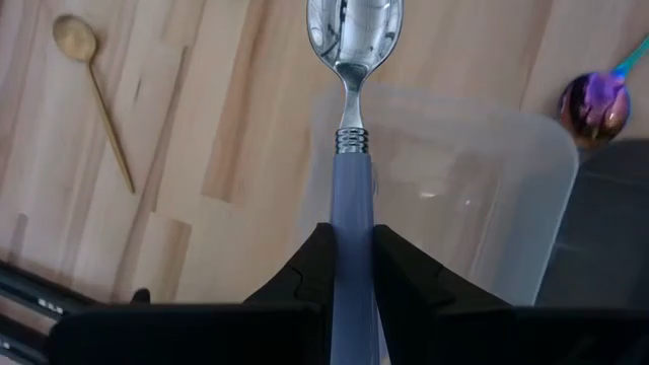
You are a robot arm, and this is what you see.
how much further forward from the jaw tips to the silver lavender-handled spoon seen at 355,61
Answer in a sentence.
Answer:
Moving straight along its axis, the tool tip reaches the level of the silver lavender-handled spoon seen at 355,61 after 1.9 centimetres.
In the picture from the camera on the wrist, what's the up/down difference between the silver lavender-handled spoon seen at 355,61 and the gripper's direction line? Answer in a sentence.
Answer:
To line the gripper up with the silver lavender-handled spoon seen at 355,61 in its own frame, it must move 5.7 centimetres up.
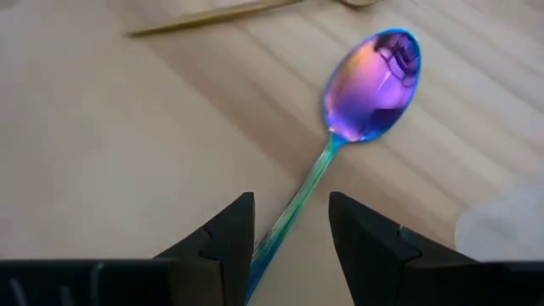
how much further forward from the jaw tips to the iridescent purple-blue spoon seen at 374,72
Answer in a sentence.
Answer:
Moving straight along its axis, the tool tip reaches the level of the iridescent purple-blue spoon seen at 374,72 after 5.7 centimetres.
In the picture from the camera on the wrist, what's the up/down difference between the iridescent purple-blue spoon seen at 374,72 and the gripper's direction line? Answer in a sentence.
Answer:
To line the gripper up with the iridescent purple-blue spoon seen at 374,72 in its own frame, it must move 4.5 centimetres up.
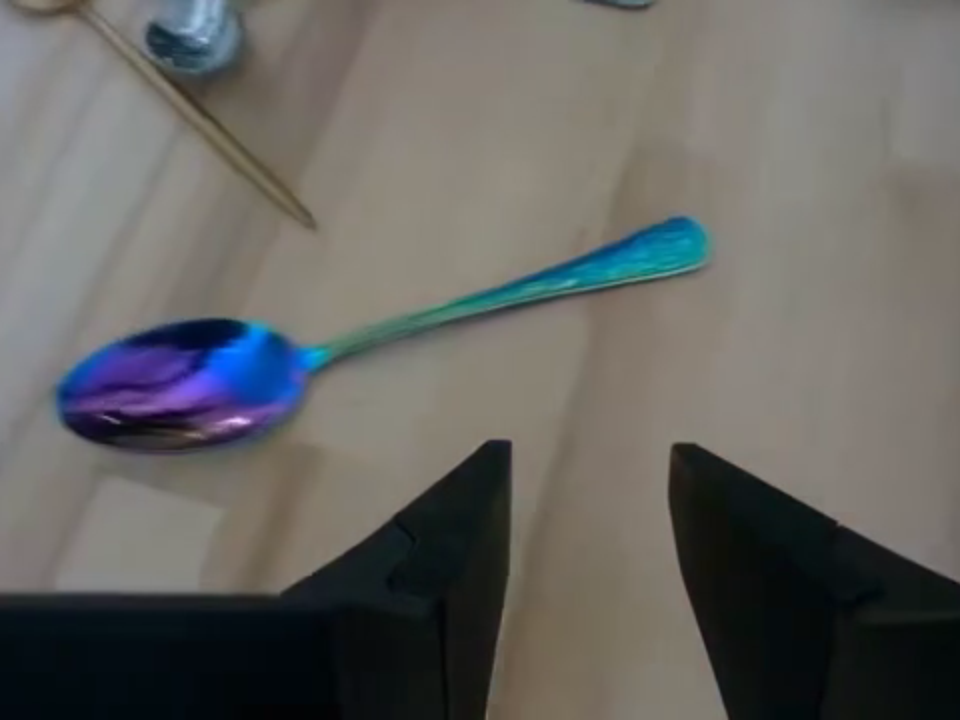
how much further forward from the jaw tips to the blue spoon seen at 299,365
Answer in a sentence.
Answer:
Moving straight along its axis, the tool tip reaches the level of the blue spoon seen at 299,365 after 9.3 centimetres.
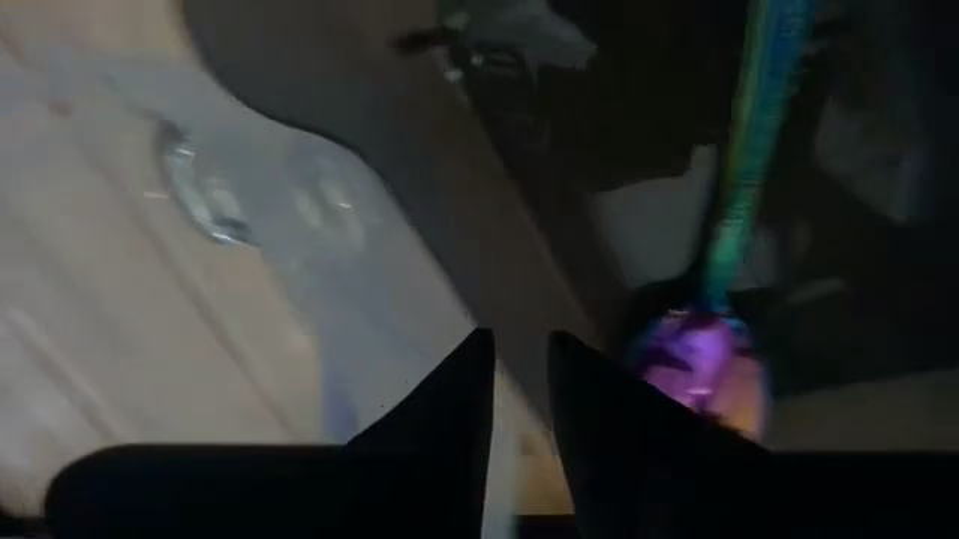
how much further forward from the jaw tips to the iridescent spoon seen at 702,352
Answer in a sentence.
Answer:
Moving straight along its axis, the tool tip reaches the level of the iridescent spoon seen at 702,352 after 4.2 centimetres.
